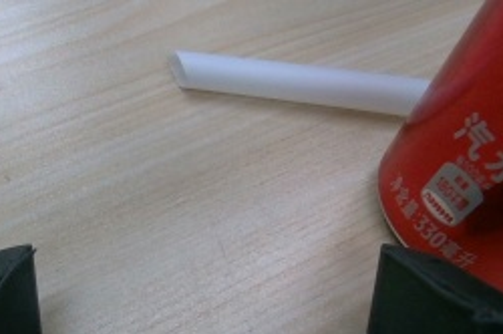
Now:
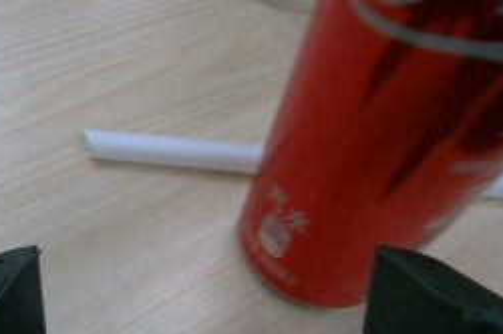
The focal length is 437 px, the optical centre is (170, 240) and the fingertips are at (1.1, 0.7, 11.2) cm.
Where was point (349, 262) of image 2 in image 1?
out of view
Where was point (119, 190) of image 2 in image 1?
[218, 129]
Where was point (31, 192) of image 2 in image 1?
[108, 127]
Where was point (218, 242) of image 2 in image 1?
[346, 202]
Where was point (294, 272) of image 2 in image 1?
[470, 248]
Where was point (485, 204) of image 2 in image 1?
out of view
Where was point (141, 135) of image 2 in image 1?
[250, 61]
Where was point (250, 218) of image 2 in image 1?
[404, 170]
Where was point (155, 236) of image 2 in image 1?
[264, 189]
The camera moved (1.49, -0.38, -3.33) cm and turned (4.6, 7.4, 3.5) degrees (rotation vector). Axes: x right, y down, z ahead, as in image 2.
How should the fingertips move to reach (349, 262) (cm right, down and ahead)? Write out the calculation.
Match in image 1: out of view, so can't triangulate
Depth by eye: about 12.3 cm
Right of the camera = (x - centre x) * depth / focal length = (349 - 170) * 12.3 / 437 = 5.0 cm
Down from the camera = (y - centre y) * depth / focal length = (262 - 240) * 12.3 / 437 = 0.6 cm
From the fingertips = (right, down, depth) - fingertips = (5.0, 0.6, 12.3) - (1.1, 0.7, 11.2) = (3.9, -0.1, 1.1) cm
Between the fingers? maybe
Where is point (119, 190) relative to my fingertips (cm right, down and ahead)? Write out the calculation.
Match in image 1: (218, 129)
Lens distortion: small
Without the rotation = (218, 129) rotated by (-4.6, -7.4, -3.5) degrees = (155, 165)
Shift in x = 155 - 119 = 36 px
Pixels from centre = 155 - 170 = -15 px
Depth = (focal length * move right - pixels from centre * move ahead) / shift = (437 * 1.49 - (-15) * (-3.33)) / 36 = (651.13 - 49.95) / 36 = 601.18 / 36 = 16.7 cm
Right of the camera = (x - centre x) * depth / focal length = (119 - 170) * 16.7 / 437 = -1.9 cm
Down from the camera = (y - centre y) * depth / focal length = (190 - 240) * 16.7 / 437 = -1.9 cm
From the fingertips = (right, down, depth) - fingertips = (-1.9, -1.9, 16.7) - (1.1, 0.7, 11.2) = (-3.0, -2.6, 5.5) cm
Between the fingers? no
